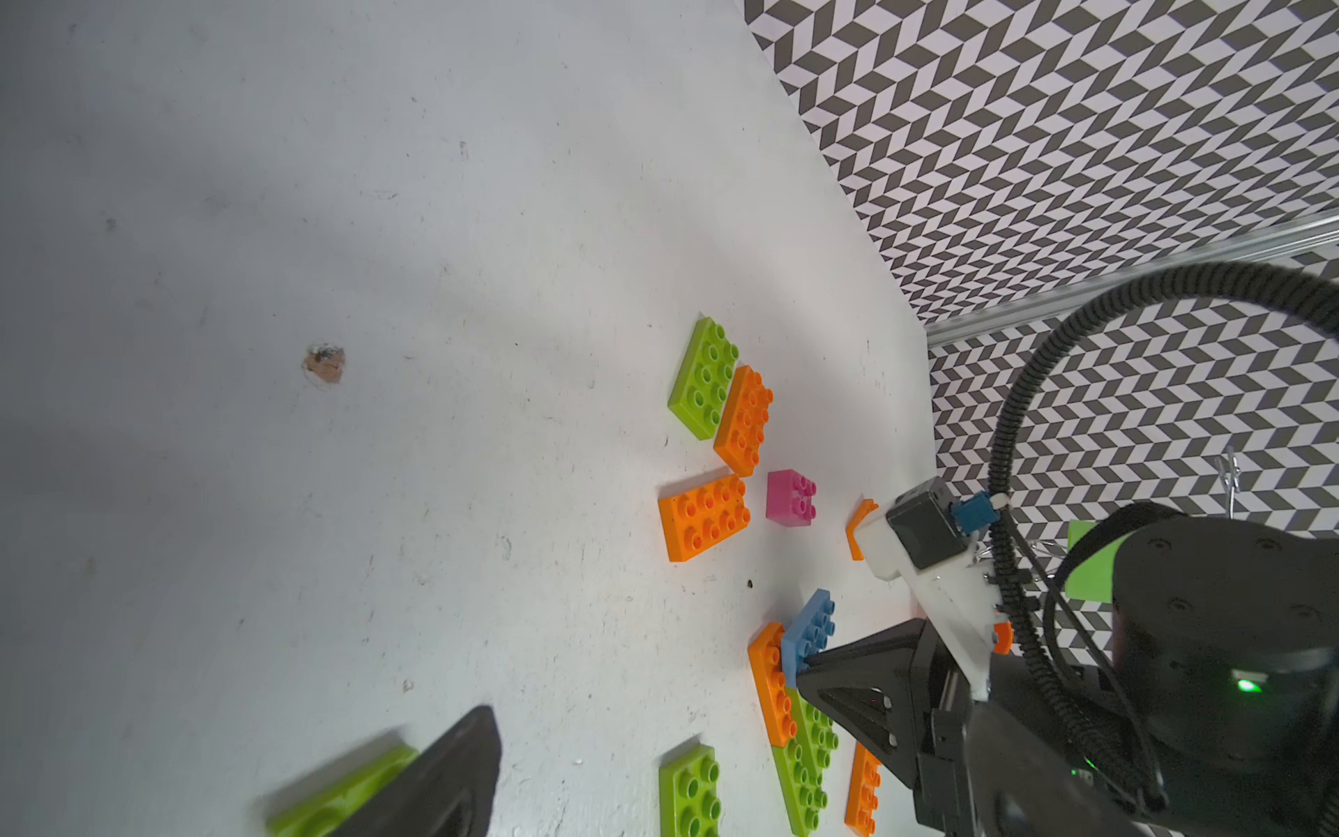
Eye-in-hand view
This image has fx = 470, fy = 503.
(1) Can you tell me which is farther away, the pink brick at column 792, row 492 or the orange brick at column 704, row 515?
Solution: The pink brick.
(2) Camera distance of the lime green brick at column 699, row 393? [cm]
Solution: Roughly 26.2 centimeters.
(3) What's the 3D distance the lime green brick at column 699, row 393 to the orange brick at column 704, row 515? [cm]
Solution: Roughly 6.3 centimeters.
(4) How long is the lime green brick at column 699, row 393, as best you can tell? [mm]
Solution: Roughly 67 millimeters.
